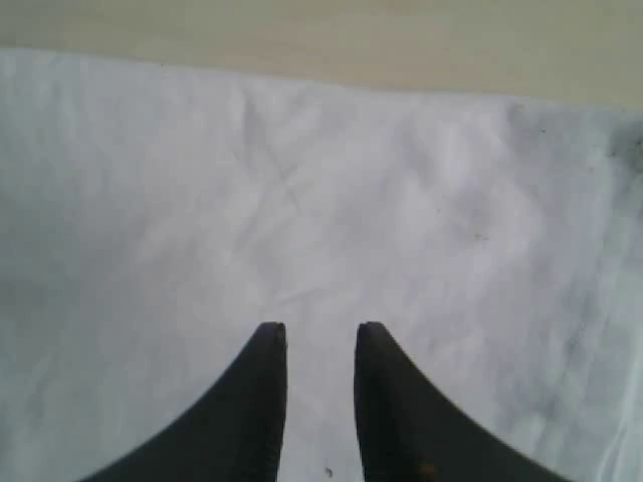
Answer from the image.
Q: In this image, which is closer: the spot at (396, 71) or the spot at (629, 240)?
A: spot at (629, 240)
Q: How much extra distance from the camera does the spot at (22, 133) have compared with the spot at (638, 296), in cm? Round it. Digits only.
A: 6
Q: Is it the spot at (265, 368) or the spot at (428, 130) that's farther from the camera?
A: spot at (428, 130)
